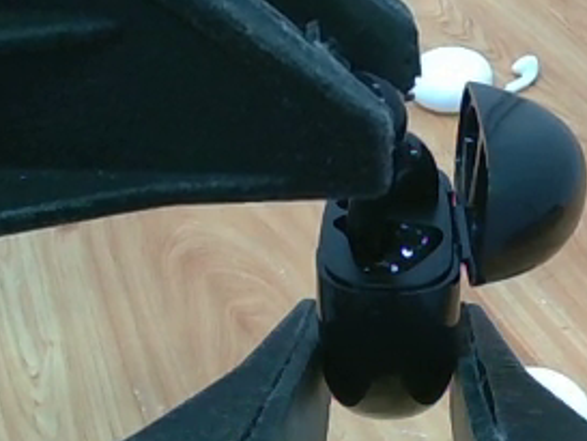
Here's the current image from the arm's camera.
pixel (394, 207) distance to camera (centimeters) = 11.5
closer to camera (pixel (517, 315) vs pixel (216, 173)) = pixel (216, 173)
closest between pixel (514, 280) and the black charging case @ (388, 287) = black charging case @ (388, 287)
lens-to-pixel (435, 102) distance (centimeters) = 47.6
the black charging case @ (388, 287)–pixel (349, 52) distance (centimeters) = 3.1
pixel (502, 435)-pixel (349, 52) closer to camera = pixel (502, 435)
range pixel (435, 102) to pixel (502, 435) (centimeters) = 40.5
